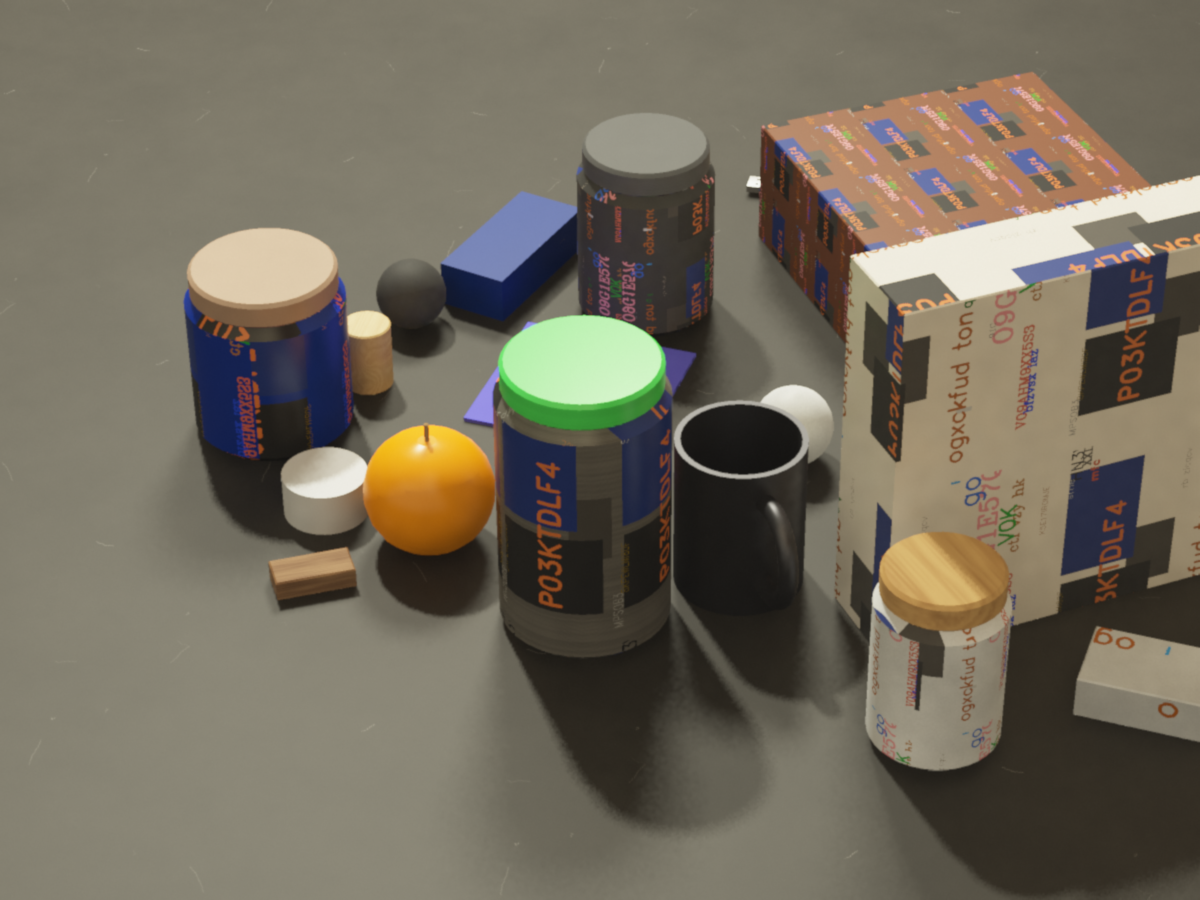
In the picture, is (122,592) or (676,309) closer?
(122,592)

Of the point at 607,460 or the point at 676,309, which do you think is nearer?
the point at 607,460

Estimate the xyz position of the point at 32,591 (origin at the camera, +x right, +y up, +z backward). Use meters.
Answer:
(-0.287, -0.072, -1.547)

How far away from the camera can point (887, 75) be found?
1.98m

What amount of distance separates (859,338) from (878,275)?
0.04 m

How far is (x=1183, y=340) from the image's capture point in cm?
145.5

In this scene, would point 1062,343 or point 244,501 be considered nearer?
point 1062,343

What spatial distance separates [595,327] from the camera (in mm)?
1464

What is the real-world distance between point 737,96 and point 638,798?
0.67 metres

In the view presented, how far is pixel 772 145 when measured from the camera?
176.6 cm

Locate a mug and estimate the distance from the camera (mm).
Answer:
(739,515), 1490 mm

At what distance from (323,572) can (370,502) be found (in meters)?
0.04

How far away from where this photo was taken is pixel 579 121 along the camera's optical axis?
193.5cm

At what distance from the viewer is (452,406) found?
5.506ft

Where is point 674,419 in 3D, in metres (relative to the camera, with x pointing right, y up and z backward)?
(0.041, 0.017, -1.667)

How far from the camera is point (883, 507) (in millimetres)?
1452

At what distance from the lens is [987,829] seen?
1.40 metres

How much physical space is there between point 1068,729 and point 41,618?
511 millimetres
